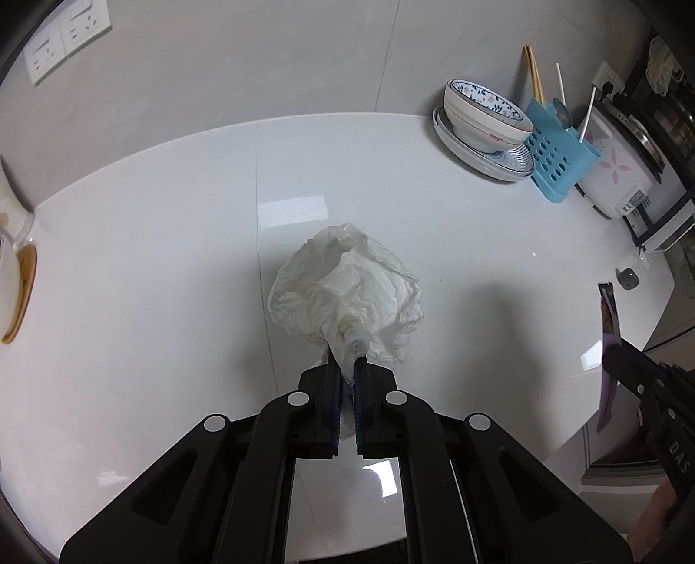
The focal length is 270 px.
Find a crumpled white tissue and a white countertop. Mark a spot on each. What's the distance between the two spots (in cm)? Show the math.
Crumpled white tissue: at (348, 291), depth ~ 11.5 cm
White countertop: at (174, 282), depth ~ 22.7 cm
Gap across the image ~ 17.1 cm
Depth gap = 22.7 - 11.5 = 11.2 cm
Straight-line distance = sqrt(gap across the image**2 + depth gap**2) = sqrt(17.1**2 + 11.2**2) = 20.4 cm
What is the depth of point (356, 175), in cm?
30.8
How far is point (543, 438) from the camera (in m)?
0.196
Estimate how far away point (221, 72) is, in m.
0.246
